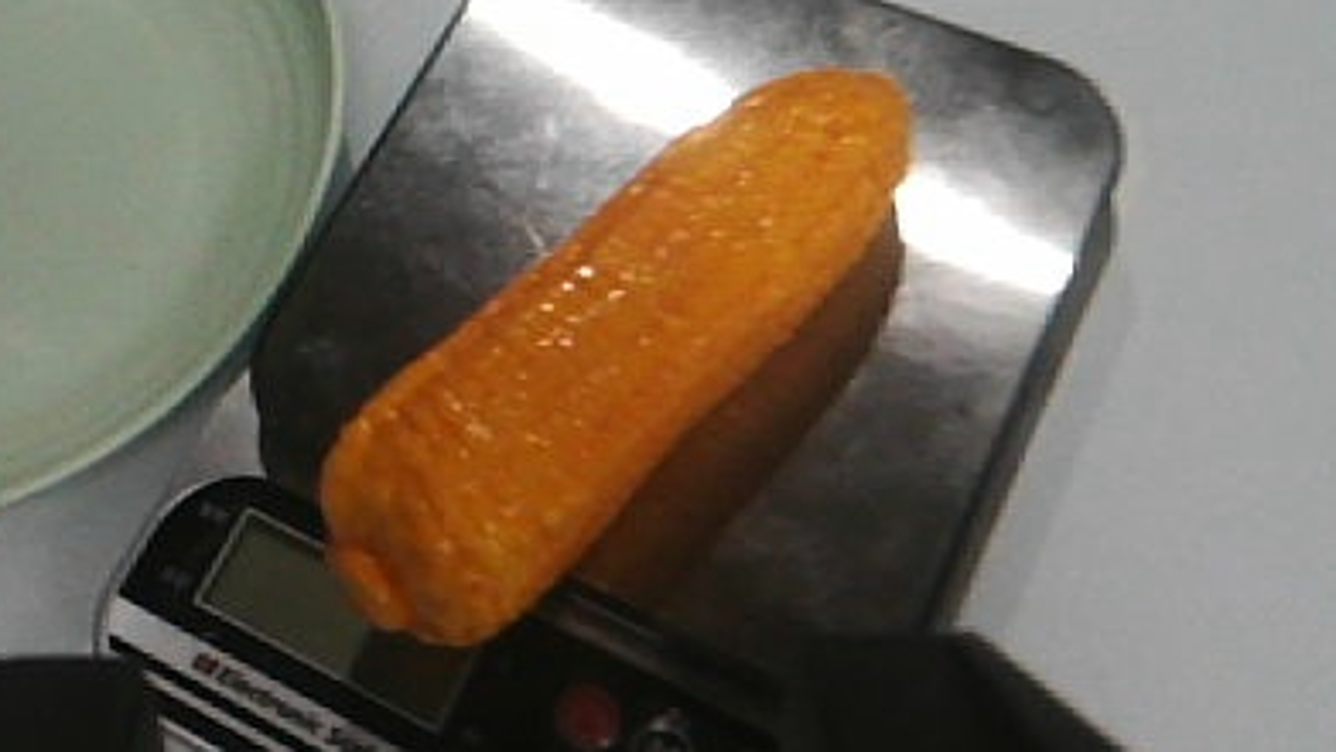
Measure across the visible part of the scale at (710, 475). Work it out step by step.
Actual span ≈ 13.8 cm
Endpoints: (280, 297), (962, 580)
Apparent span = √((962 − 280)² + (580 − 297)²) = 738 px
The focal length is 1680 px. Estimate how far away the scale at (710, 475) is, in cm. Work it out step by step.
Depth = focal length × actual span / apparent span = 1680 × 13.8 / 738 = 31.4 cm
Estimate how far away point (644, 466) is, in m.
0.282
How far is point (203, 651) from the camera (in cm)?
32.0
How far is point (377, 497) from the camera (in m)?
0.274
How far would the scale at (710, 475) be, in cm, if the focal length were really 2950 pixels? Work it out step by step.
Depth = focal length × actual span / apparent span = 2950 × 13.8 / 738 = 55.2 cm
